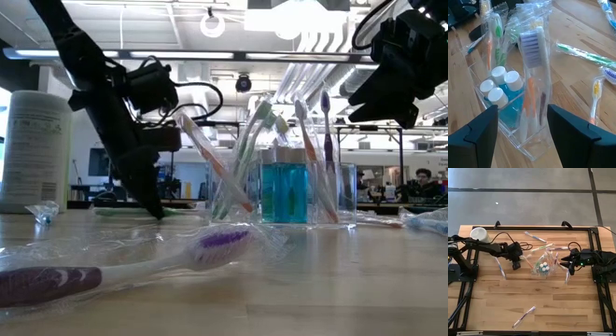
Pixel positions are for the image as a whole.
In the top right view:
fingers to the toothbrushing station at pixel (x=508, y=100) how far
101 mm.
